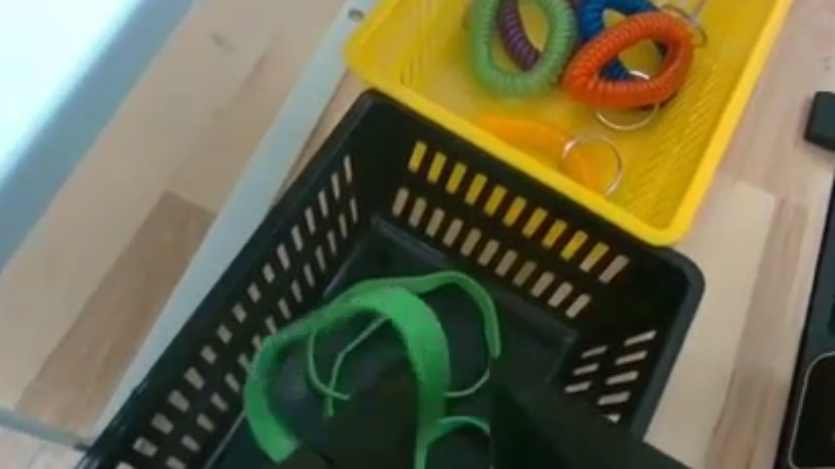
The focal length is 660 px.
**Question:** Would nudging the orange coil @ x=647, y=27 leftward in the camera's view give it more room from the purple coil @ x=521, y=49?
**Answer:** No

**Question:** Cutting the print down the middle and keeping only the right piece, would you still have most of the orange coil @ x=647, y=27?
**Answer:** Yes

